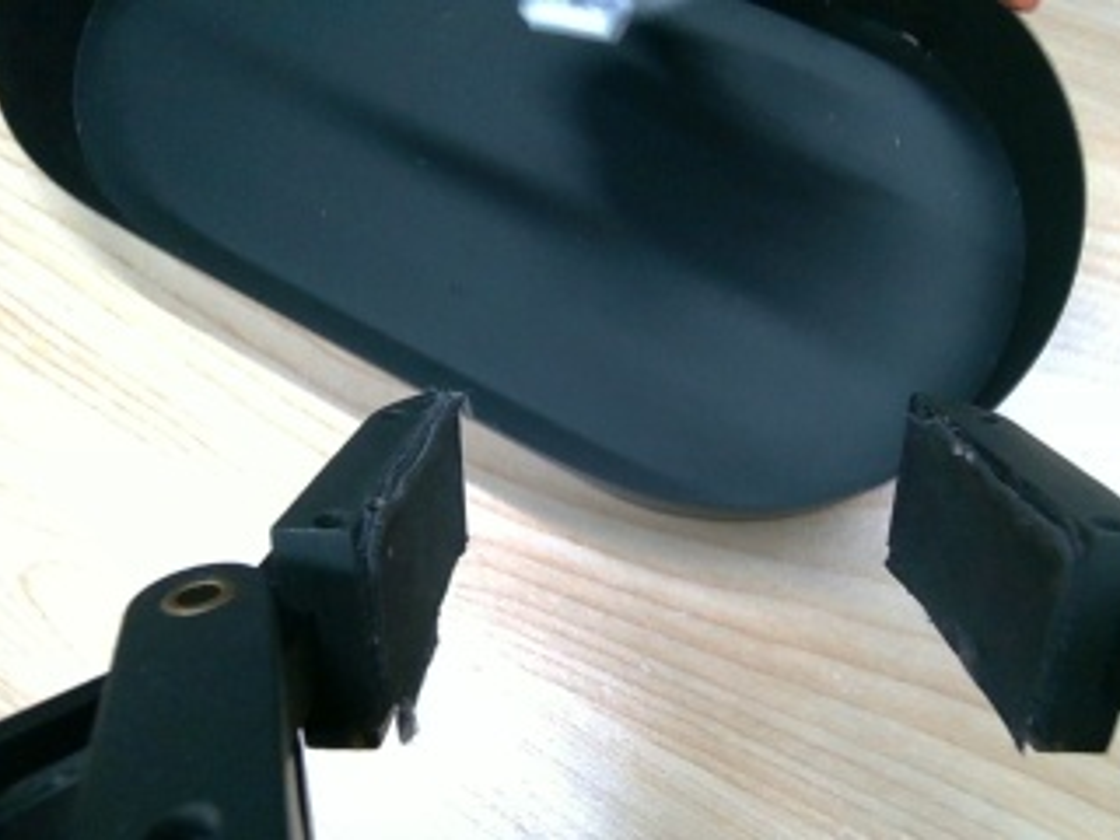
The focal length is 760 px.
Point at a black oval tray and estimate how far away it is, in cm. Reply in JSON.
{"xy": [698, 236], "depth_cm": 20.2}
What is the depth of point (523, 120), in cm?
21.4
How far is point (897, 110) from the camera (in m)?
0.205
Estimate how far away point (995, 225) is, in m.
0.195
